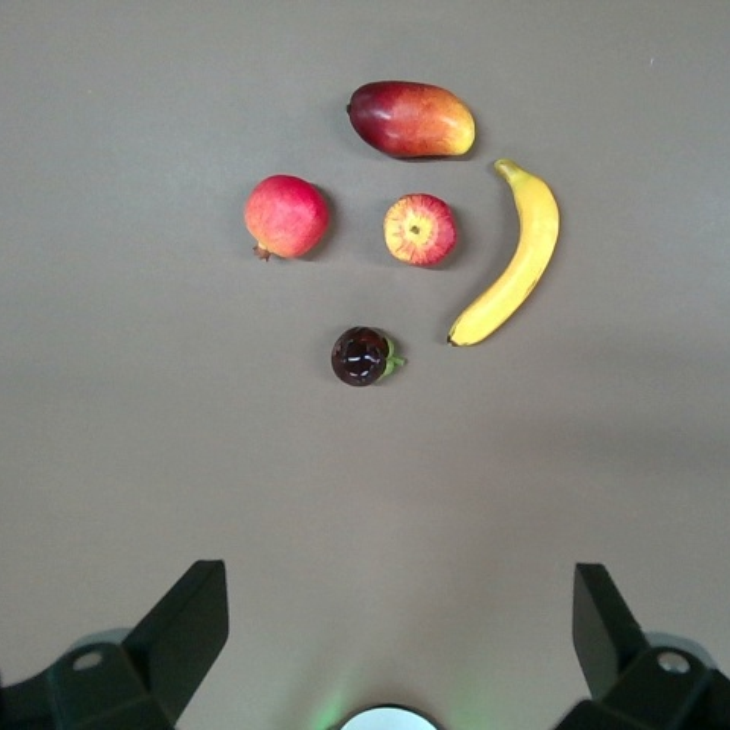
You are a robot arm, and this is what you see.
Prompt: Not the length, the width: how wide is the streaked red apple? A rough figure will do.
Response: 7 cm

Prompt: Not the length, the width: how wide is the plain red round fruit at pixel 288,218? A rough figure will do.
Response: 8 cm

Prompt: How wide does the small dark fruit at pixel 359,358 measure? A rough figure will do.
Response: 7 cm

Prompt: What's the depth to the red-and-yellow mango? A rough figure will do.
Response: 54 cm

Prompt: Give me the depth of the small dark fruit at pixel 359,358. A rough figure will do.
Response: 59 cm

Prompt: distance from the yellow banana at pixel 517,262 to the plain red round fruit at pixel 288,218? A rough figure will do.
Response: 22 cm

